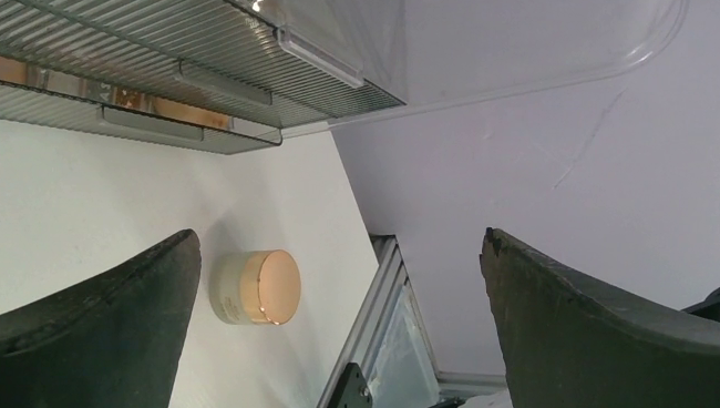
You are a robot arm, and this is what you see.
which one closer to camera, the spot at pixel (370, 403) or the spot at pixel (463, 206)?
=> The spot at pixel (370, 403) is nearer.
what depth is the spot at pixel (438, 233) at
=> It's roughly 26.7 inches from the lens.
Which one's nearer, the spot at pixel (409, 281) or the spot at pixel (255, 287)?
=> the spot at pixel (255, 287)
